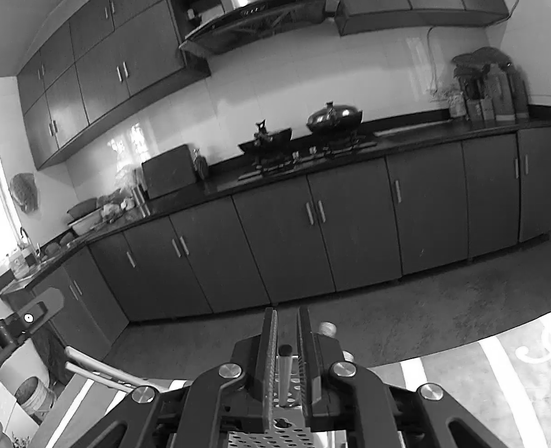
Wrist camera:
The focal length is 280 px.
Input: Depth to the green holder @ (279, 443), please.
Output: That's 24.6 centimeters.
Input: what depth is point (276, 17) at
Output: Depth: 128.7 centimeters.
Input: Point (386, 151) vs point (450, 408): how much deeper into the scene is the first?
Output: It's 117.1 centimeters deeper.
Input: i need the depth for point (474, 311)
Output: Approximately 107.1 centimeters.
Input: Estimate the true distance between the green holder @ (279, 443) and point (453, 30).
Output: The distance is about 233.6 centimeters.
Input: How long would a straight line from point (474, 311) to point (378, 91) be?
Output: Approximately 144.0 centimeters.
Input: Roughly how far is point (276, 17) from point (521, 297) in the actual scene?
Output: approx 200.0 centimeters
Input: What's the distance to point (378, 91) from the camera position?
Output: Around 162.6 centimeters.
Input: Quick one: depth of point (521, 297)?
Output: That's 98.7 centimeters.
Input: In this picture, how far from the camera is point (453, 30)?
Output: The depth is 134.3 centimeters.
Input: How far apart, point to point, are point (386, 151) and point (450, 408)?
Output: Best guess: 132.2 centimeters.
